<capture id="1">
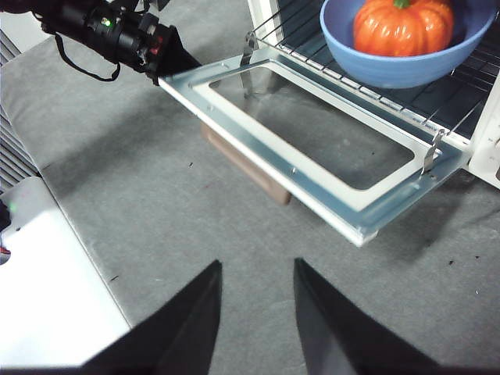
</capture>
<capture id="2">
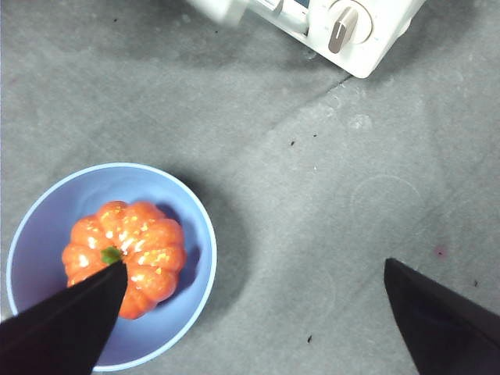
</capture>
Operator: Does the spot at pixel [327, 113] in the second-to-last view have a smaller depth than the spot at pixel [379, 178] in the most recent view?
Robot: nope
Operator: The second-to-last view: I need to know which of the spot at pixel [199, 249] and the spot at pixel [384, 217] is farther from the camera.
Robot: the spot at pixel [199, 249]
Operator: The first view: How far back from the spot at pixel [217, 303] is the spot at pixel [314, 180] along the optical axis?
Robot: around 0.159 metres
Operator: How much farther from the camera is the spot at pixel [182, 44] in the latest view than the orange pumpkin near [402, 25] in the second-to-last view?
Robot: 0.058 metres
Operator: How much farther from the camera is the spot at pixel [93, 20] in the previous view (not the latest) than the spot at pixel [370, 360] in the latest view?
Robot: 0.082 metres
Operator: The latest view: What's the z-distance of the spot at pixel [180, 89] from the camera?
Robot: around 0.331 metres
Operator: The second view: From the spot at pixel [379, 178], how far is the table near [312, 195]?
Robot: around 0.063 metres
